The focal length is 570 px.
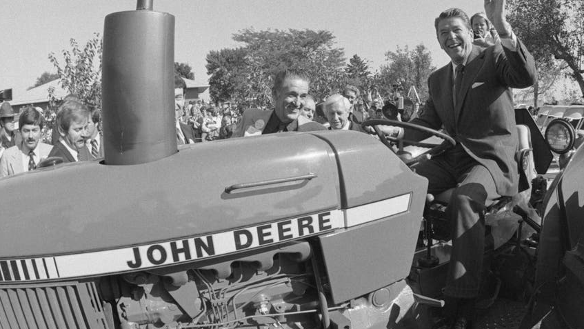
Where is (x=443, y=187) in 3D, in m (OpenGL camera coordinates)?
(0.86, -0.13, -3.14)

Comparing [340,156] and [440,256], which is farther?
[440,256]

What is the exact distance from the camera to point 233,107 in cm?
2602

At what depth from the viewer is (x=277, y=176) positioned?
223 cm

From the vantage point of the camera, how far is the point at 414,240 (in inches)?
99.7

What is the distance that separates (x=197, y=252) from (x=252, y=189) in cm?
31

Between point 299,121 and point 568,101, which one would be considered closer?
point 299,121

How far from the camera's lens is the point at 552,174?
9.17m

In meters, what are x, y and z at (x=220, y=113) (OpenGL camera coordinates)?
(-2.69, 1.93, -21.70)

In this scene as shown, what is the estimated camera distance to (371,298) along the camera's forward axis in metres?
2.52

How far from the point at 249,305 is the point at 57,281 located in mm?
737

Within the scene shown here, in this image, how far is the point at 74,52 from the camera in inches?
353

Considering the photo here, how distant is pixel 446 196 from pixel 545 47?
79.5ft

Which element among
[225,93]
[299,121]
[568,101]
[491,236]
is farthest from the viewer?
[225,93]

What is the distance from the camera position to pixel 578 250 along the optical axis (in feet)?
8.10

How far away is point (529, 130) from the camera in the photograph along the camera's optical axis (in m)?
3.31

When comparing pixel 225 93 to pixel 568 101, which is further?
pixel 225 93

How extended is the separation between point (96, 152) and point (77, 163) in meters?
2.60

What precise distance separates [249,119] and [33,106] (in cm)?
330

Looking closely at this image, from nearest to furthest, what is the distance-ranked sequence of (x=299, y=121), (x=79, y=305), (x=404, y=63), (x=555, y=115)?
(x=79, y=305) → (x=299, y=121) → (x=555, y=115) → (x=404, y=63)

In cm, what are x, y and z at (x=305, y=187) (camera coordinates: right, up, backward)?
(5, -9, -226)

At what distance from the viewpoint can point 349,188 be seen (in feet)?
7.60

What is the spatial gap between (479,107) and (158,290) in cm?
198
